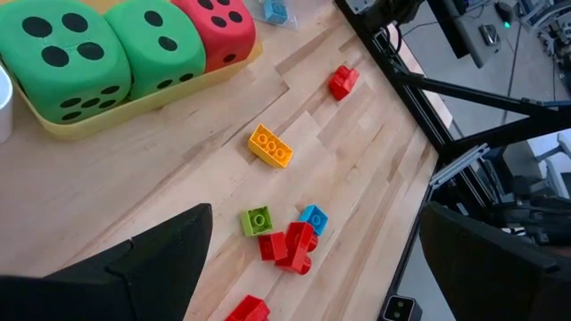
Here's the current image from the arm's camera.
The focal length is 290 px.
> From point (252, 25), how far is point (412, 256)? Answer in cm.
roughly 47.8cm
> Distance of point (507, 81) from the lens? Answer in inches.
The depth is 143.2in.
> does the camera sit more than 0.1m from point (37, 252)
Yes
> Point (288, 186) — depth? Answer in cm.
It's roughly 42.2cm from the lens.
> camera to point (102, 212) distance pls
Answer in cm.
Approximately 28.3cm.
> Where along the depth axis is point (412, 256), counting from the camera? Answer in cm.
Roughly 53.9cm from the viewpoint.
